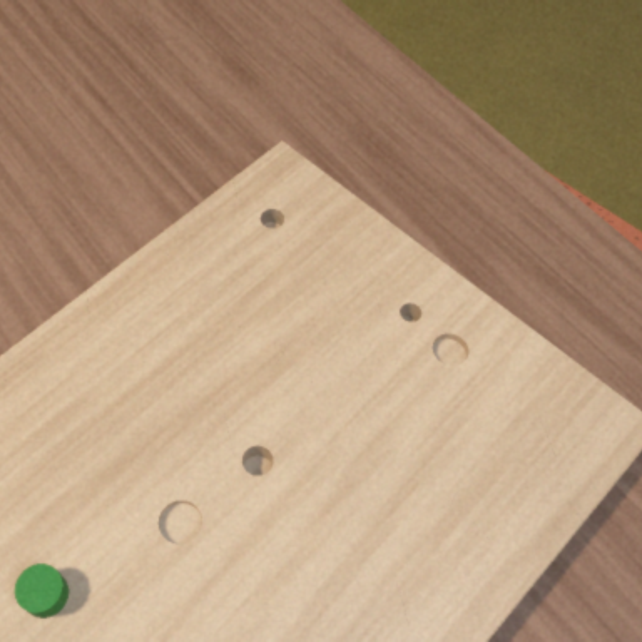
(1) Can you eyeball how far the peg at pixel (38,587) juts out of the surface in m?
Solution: 0.009
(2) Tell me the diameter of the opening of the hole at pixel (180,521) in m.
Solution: 0.013
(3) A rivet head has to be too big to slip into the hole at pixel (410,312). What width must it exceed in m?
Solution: 0.008
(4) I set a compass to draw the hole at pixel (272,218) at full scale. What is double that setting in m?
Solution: 0.009
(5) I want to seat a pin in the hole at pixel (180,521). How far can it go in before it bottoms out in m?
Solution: 0.003
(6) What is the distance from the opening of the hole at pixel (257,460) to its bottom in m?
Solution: 0.009
